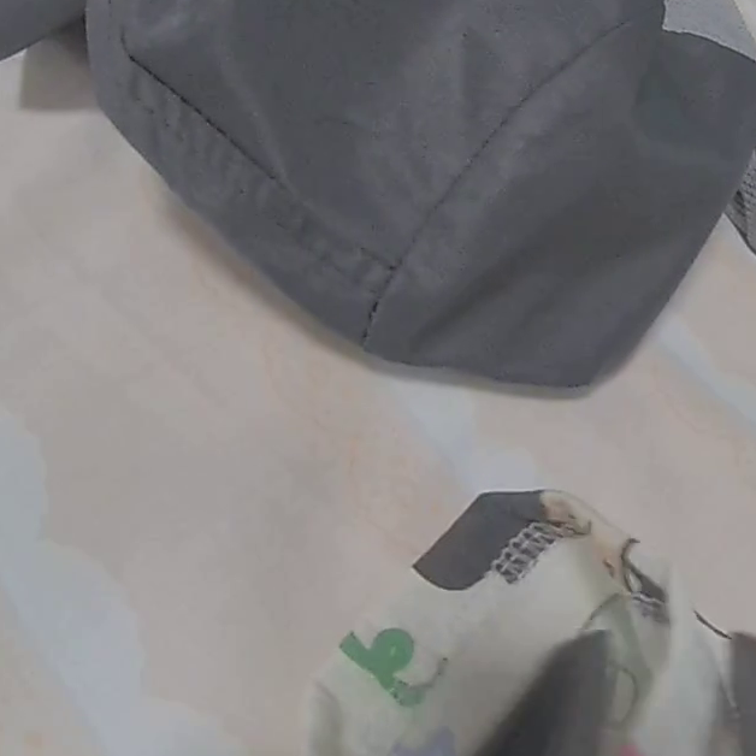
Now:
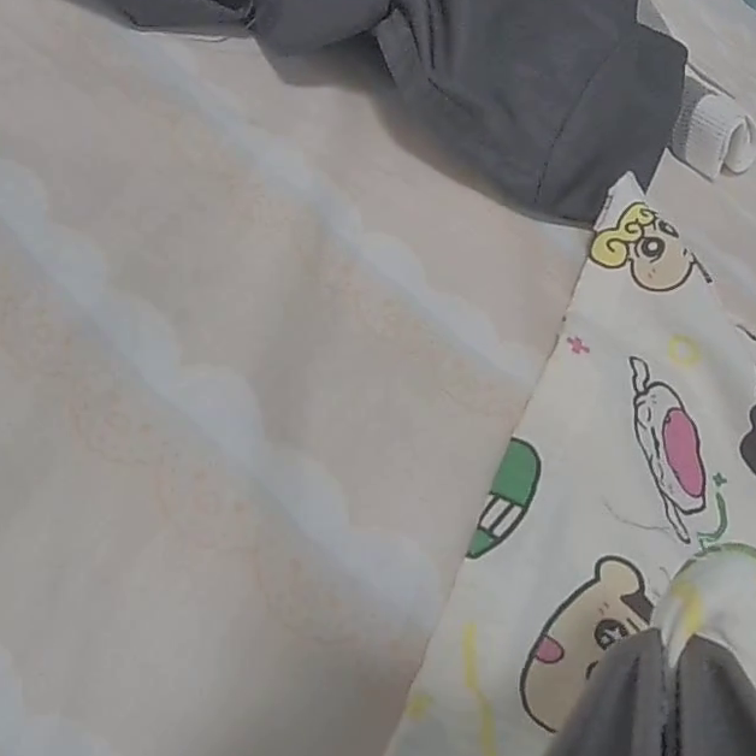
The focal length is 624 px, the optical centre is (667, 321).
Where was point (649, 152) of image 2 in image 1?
[669, 243]
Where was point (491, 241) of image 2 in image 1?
[233, 429]
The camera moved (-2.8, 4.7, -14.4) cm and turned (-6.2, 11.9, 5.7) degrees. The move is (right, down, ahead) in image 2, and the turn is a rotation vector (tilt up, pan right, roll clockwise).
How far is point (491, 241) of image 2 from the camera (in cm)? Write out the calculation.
Same point in image 1: (233, 429)
Lens distortion: too large to triangulate
Depth by eye ≈ 22.3 cm
